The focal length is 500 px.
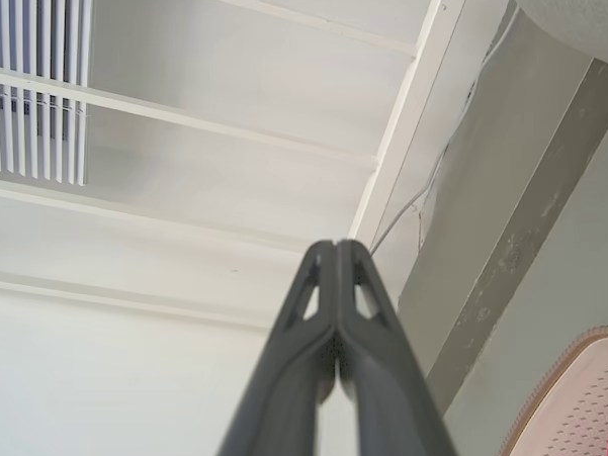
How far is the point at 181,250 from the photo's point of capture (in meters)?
1.021

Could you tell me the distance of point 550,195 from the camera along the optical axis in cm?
69.7

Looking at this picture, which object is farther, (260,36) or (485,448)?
(260,36)

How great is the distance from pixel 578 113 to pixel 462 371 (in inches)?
18.99

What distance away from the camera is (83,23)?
72.9 centimetres

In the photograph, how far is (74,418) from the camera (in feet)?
3.011

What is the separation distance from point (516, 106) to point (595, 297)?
1.039 ft

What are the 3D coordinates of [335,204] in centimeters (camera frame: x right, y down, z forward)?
(7.6, -5.3, 109.4)

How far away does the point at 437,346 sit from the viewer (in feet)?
2.846

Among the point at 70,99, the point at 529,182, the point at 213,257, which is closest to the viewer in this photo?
the point at 529,182

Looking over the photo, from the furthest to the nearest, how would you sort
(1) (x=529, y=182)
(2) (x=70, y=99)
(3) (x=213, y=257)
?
1. (3) (x=213, y=257)
2. (2) (x=70, y=99)
3. (1) (x=529, y=182)

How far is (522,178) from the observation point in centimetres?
70.6

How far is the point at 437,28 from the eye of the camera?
0.702m

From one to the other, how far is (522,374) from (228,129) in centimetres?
58.4

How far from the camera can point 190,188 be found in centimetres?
105.5

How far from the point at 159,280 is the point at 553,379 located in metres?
0.740

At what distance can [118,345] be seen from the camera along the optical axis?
963 millimetres

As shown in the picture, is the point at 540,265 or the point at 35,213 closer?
the point at 540,265

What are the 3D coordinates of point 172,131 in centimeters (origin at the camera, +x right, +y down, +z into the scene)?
(-26.2, -19.7, 100.9)

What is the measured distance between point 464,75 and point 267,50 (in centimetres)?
39.1

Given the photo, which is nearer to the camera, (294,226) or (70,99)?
(70,99)

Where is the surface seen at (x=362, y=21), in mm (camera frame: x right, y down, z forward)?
(116, -394, 924)

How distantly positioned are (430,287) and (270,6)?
1.879 feet
